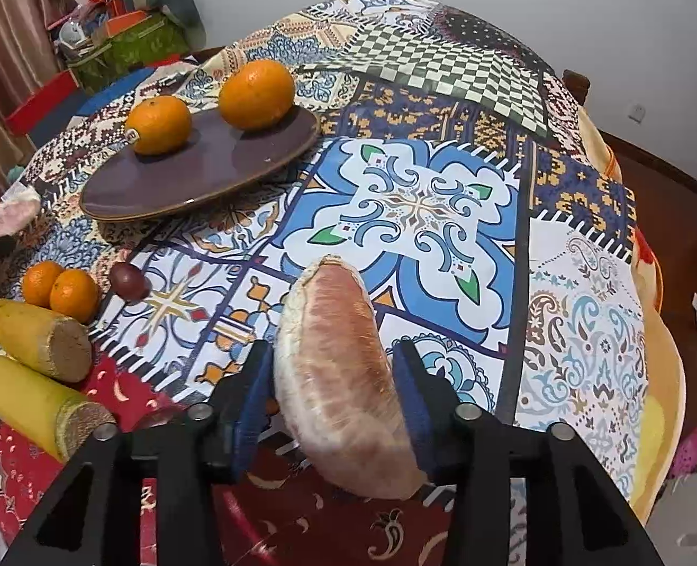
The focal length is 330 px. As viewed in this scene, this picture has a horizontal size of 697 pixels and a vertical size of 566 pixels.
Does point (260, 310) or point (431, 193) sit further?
point (431, 193)

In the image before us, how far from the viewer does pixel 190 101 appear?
325 mm

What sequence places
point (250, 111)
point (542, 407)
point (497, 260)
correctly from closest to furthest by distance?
1. point (542, 407)
2. point (497, 260)
3. point (250, 111)

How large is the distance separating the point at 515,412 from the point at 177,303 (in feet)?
0.545

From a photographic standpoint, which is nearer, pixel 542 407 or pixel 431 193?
pixel 542 407

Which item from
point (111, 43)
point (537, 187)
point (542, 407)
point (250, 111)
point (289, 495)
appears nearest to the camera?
point (289, 495)

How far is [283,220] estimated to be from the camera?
0.572 feet

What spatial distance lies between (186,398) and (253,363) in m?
0.048

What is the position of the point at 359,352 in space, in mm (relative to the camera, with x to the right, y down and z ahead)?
(4, 23, 108)

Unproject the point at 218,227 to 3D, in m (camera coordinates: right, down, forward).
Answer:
(-0.074, -0.031, 0.174)

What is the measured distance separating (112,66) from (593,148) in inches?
68.28

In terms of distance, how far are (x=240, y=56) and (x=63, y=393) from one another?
0.439 meters

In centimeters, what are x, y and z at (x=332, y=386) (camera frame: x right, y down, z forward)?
(-0.5, 3.2, 9.8)

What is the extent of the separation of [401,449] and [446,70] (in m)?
0.380

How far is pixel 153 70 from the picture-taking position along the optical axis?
0.757 m

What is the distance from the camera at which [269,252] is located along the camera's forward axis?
0.158 meters

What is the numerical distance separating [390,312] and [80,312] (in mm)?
167

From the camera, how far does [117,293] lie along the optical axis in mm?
146

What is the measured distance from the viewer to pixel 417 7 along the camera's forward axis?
1.266 feet

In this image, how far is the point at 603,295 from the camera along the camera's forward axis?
15.2 centimetres

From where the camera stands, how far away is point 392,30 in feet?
1.193

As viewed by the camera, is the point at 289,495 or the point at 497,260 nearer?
the point at 289,495

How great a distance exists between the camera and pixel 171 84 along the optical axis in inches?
12.78
